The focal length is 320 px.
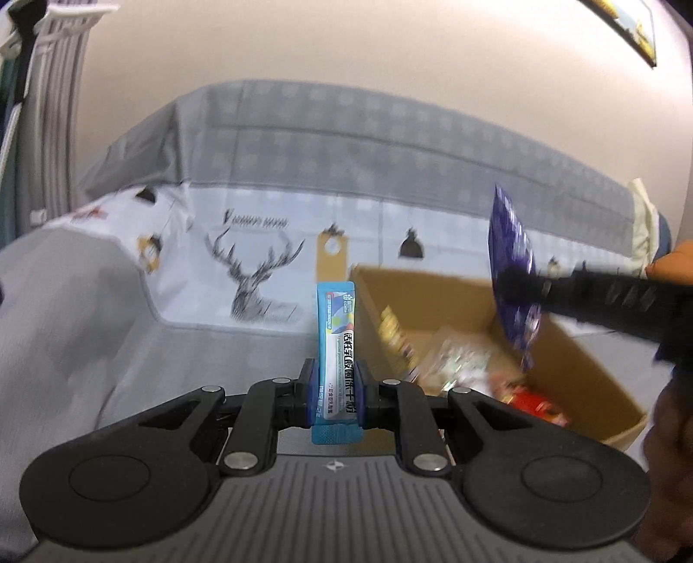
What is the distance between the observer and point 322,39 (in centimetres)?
67.2

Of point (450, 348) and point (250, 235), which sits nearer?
point (450, 348)

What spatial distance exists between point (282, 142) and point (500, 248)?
1.909 ft

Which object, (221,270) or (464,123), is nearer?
(221,270)

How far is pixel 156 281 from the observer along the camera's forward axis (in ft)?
1.47

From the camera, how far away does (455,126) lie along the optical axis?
26.90 inches

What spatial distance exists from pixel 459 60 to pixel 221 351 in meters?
0.97

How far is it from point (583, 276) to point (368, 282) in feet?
1.22

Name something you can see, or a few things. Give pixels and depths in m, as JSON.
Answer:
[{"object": "open cardboard box", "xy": [576, 368], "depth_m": 0.344}, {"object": "blue stick sachet", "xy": [335, 342], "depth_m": 0.151}, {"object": "purple packet", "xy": [511, 255], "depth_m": 0.167}]

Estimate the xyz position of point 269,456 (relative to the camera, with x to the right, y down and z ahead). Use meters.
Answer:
(-0.015, 0.036, 0.062)

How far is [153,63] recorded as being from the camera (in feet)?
2.06

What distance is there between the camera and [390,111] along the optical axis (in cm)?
65.4

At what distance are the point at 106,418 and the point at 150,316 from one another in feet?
0.63

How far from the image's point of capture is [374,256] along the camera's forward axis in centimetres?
66.8

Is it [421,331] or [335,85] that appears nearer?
[421,331]

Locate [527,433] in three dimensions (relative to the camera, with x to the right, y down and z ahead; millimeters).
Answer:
(47, 35, 64)

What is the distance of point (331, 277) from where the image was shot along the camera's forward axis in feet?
2.10

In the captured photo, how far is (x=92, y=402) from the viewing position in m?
0.26
